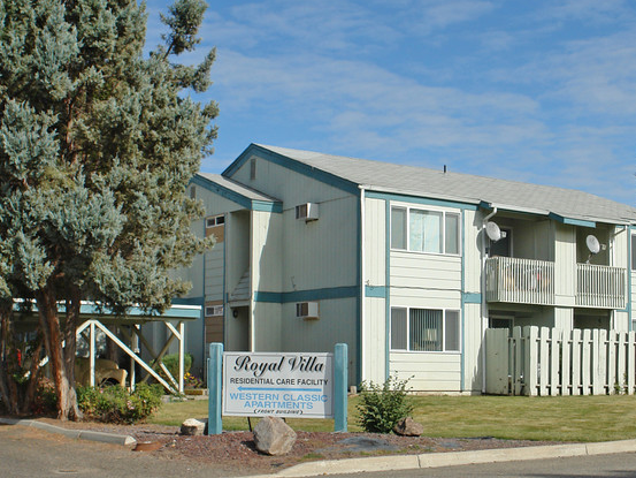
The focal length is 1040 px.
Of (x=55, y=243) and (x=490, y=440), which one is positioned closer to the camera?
(x=490, y=440)

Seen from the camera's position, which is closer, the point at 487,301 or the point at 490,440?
the point at 490,440

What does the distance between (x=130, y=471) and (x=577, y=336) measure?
18703mm

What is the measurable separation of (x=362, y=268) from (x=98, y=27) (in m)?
11.6

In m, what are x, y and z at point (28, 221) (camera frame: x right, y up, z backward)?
(-4.71, 0.27, -17.58)

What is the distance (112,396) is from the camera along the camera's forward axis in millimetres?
18935

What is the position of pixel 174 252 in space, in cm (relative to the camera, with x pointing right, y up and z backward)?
(-257, -26, -1905)

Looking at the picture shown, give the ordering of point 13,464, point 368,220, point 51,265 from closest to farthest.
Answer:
point 13,464 < point 51,265 < point 368,220

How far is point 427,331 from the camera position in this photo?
2897 centimetres

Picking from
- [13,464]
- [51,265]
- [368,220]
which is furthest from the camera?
[368,220]

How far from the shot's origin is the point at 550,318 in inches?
1265

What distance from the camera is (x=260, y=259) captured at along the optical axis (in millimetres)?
31316

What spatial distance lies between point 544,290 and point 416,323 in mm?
4650

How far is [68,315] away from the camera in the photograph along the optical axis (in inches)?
779

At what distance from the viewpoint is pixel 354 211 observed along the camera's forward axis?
28240 millimetres

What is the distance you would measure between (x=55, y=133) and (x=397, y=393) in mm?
7412

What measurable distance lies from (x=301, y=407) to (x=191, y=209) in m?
5.99

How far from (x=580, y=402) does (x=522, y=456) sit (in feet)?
38.3

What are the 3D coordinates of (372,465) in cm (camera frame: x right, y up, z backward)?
(68, -284, -1296)

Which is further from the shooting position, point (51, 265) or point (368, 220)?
point (368, 220)

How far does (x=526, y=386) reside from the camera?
28376 millimetres

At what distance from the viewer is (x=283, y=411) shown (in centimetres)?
1496

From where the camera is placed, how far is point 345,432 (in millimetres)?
15052
